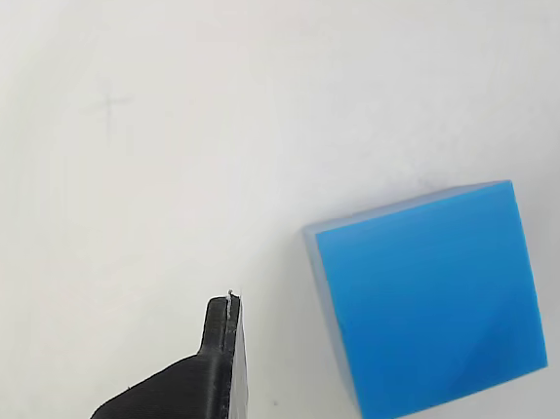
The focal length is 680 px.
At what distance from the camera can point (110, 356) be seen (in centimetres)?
21.6

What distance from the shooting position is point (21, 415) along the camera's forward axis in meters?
0.21

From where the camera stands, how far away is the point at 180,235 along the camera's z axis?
217 millimetres

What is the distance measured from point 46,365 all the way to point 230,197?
89 mm

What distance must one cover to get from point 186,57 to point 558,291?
0.15 metres

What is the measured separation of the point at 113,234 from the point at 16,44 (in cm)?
7.9

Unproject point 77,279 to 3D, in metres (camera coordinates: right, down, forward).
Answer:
(-0.068, 0.024, 0.216)

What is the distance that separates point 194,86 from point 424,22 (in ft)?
0.27

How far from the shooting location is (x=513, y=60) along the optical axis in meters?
0.22

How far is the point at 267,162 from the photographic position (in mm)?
217

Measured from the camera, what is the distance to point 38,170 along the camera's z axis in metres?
0.22

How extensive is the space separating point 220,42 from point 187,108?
0.03m

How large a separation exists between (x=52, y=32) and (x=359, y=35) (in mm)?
108

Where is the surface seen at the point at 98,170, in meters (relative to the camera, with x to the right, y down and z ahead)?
(-0.061, -0.013, 0.216)

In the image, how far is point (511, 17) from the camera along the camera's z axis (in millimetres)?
219

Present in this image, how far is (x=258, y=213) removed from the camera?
0.22 meters

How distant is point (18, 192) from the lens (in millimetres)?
216

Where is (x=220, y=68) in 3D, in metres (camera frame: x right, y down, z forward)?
(-0.020, -0.046, 0.217)
